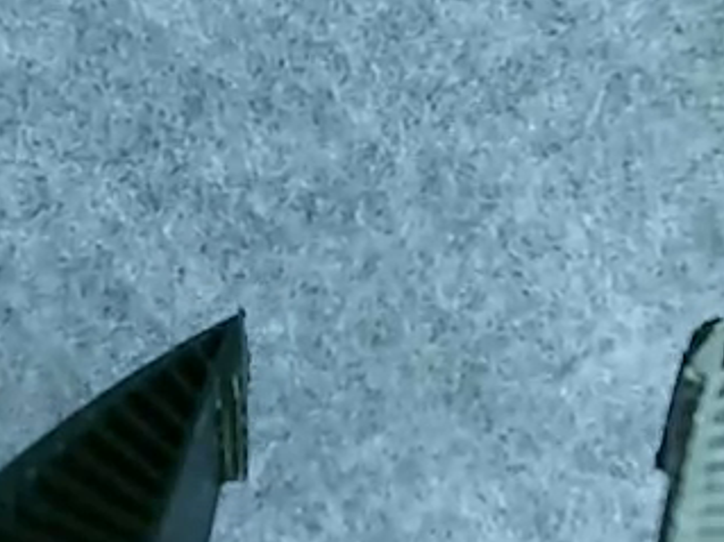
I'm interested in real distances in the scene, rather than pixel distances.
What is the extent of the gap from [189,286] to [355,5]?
4.4 cm

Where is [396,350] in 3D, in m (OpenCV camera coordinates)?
(0.005, 0.011, 0.143)

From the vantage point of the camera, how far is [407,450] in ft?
0.477

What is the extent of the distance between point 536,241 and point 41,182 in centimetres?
6.8

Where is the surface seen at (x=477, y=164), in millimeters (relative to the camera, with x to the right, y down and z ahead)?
(16, -15, 140)

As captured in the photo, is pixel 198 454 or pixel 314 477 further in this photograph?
pixel 314 477

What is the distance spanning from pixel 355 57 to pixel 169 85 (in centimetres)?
2.5

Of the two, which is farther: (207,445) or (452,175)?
(452,175)

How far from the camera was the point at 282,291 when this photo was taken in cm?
14.0

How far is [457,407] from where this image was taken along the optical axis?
0.145 metres

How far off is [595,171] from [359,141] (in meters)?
0.033

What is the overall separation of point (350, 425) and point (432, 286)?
2.2 cm

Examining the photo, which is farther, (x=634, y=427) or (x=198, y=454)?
(x=634, y=427)

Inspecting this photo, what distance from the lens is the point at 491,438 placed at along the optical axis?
0.480ft

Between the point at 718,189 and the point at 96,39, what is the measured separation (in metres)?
0.087

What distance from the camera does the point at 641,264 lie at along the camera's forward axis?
0.145m

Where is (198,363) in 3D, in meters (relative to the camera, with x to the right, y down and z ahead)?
(-0.019, 0.011, 0.122)

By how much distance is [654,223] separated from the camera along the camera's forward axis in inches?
5.67

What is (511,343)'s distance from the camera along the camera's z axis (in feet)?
0.474

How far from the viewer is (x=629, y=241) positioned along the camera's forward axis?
0.144 meters

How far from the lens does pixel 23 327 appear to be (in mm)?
137
